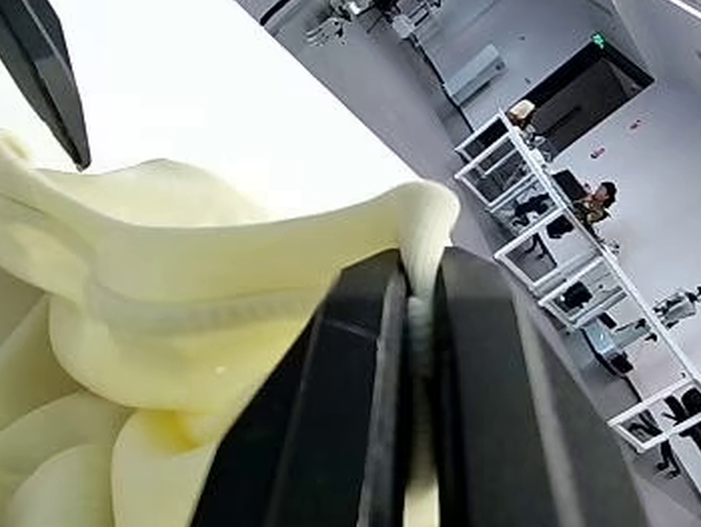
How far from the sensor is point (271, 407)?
0.217ft

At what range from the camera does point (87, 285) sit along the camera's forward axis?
0.613 feet

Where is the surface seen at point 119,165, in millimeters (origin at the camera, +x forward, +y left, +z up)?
(349, 125, 54)

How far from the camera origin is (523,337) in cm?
6.8

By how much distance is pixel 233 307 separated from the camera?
128mm

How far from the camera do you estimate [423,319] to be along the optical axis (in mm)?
83

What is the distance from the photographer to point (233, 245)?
0.119 metres

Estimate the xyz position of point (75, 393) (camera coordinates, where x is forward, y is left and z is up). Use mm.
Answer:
(213, 88, -42)

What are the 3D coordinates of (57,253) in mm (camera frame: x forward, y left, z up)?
(198, 88, 4)

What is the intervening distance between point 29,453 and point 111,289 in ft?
0.206

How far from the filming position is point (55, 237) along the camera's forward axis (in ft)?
0.645

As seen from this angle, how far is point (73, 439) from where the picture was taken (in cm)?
19.9

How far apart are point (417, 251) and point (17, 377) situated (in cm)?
17.4

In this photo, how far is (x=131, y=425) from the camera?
18.4 cm
